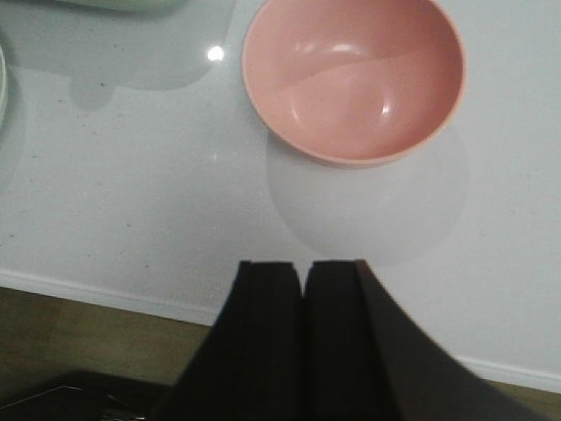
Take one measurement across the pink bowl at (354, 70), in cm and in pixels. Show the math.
Real size ~ 13.6 cm
Edge pixels: (243, 66), (463, 66)
Size in the image = 463 - 243 = 220 px
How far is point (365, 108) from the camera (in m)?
0.346
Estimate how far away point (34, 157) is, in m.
0.341
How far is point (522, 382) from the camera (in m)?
0.298
